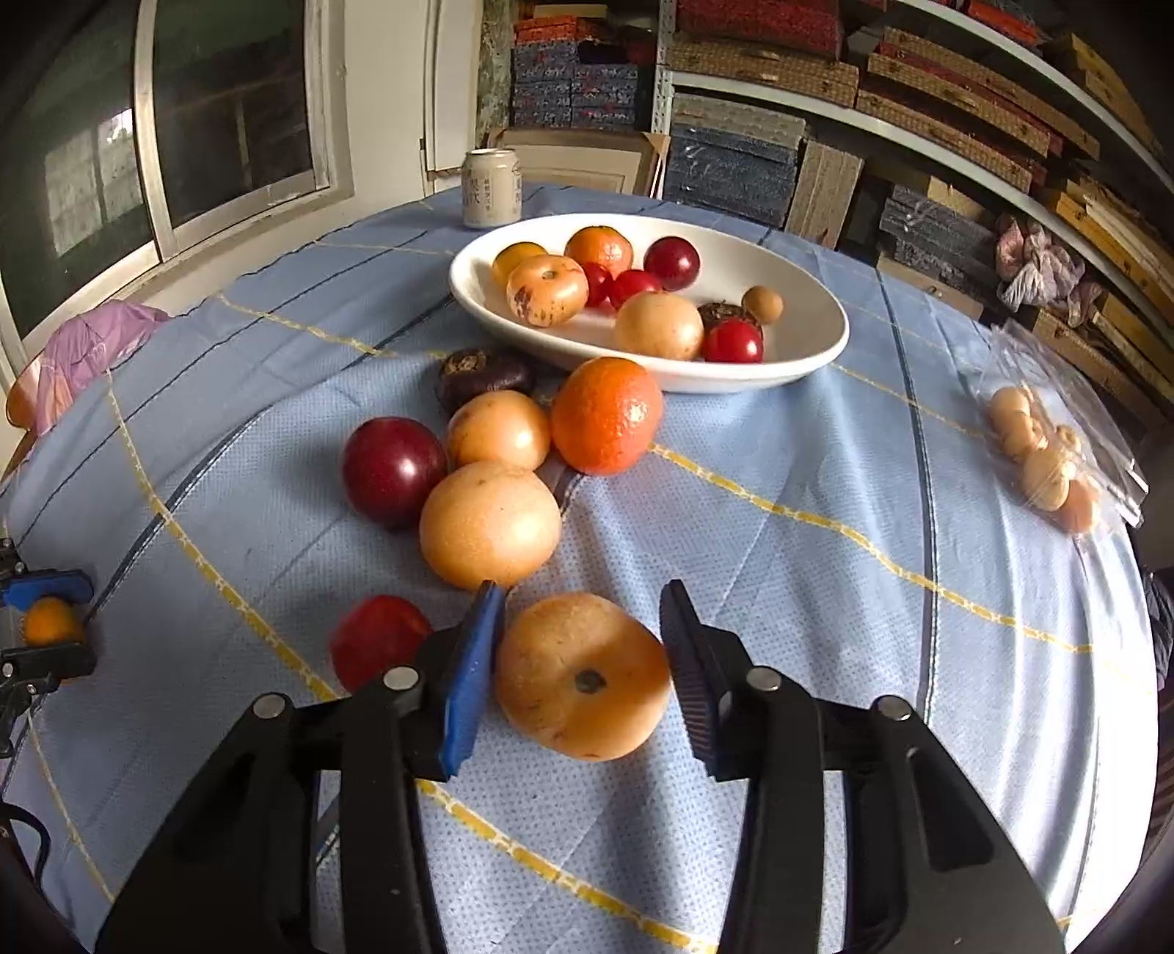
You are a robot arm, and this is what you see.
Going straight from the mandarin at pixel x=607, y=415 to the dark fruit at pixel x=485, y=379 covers seven centimetres.
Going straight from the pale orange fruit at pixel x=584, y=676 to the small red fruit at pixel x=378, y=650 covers six centimetres.
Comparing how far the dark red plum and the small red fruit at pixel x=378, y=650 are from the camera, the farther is the dark red plum.
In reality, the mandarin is four centimetres wide.
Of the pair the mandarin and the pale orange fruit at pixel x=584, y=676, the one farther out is the mandarin.
